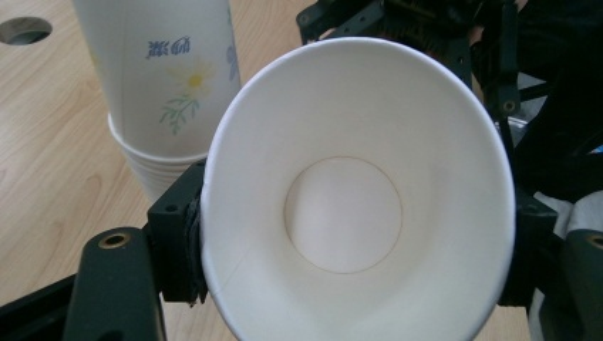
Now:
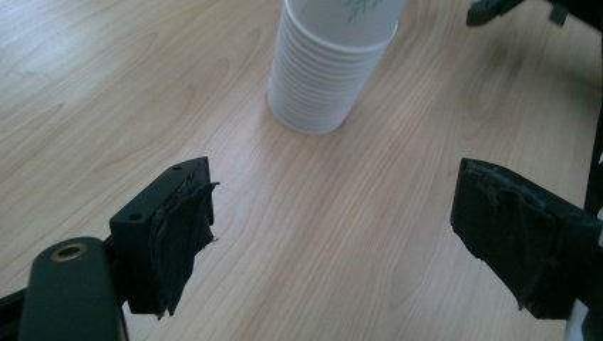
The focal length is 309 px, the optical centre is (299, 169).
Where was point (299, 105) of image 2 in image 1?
hidden
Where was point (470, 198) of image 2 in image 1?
on the gripper
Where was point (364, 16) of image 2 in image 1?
[189, 125]
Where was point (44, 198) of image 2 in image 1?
out of view
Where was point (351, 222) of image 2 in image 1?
hidden
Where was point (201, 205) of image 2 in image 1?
on the gripper
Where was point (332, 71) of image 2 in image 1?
hidden
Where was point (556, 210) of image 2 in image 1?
on the gripper
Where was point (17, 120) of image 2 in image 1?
out of view
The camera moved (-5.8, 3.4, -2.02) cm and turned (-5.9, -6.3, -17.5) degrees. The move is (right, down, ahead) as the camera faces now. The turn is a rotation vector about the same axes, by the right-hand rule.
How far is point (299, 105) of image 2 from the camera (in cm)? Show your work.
Match in image 1: hidden, so can't triangulate
Estimated depth ~ 23.0 cm
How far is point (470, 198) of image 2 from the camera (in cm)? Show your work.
Match in image 1: it moves with the camera, so can't triangulate
Estimated depth ~ 9.1 cm
